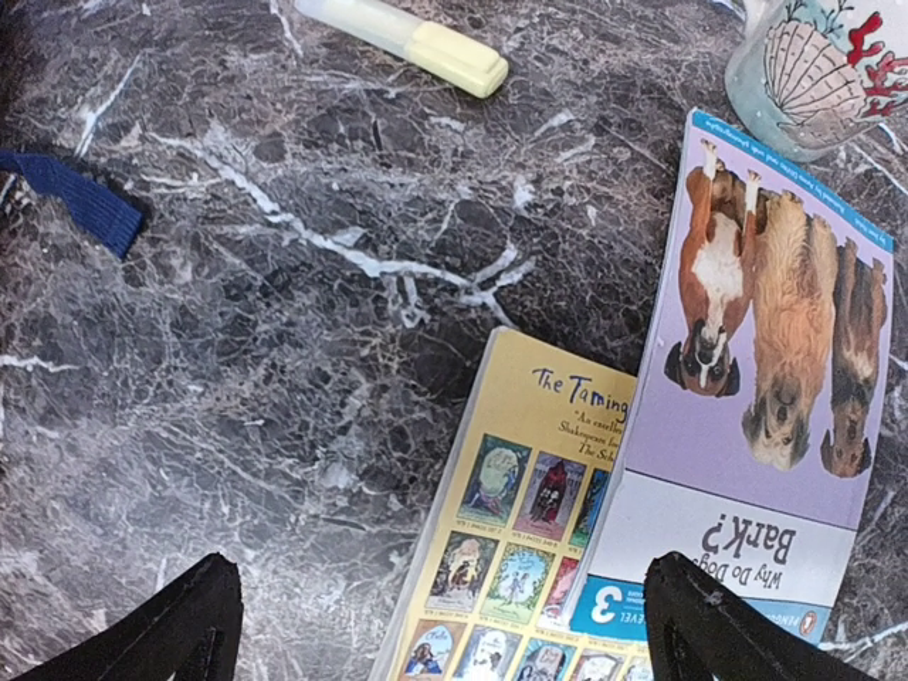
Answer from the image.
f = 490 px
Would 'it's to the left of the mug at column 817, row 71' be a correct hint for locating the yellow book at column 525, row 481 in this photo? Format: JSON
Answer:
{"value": "yes"}
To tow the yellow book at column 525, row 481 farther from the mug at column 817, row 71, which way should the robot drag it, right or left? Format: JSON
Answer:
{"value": "left"}
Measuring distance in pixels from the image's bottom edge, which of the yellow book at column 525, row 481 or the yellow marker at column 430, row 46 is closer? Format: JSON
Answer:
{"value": "the yellow book"}
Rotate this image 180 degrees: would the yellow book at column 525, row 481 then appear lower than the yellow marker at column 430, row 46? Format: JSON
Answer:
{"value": "no"}
